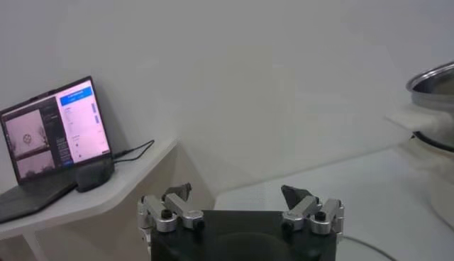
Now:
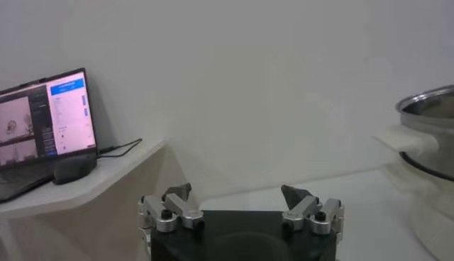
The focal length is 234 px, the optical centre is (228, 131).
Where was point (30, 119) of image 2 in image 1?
[44, 131]
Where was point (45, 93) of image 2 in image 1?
[55, 105]
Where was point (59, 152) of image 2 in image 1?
[75, 161]
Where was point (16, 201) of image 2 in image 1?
[45, 211]
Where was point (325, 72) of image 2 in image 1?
[329, 57]
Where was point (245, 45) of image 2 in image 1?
[246, 38]
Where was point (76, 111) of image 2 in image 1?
[88, 119]
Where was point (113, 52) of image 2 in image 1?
[117, 57]
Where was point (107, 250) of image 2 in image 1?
[130, 249]
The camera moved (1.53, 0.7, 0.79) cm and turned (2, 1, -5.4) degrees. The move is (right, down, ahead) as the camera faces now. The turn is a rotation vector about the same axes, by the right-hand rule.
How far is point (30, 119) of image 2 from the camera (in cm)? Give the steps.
Same point in image 1: (44, 131)
Lens distortion: small
With the camera's turn undone = (44, 131) rotated by (-2, -1, 5.4) degrees = (38, 121)
Disparity in x = 38 - 30 = 8 px, too small to triangulate
Depth ~ 68.7 cm
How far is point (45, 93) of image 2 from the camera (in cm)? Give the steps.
Same point in image 1: (55, 105)
Lens distortion: small
With the camera's turn undone = (55, 105) rotated by (-2, -1, 5.4) degrees = (52, 96)
Disparity in x = 52 - 45 = 7 px, too small to triangulate
Depth ~ 67.6 cm
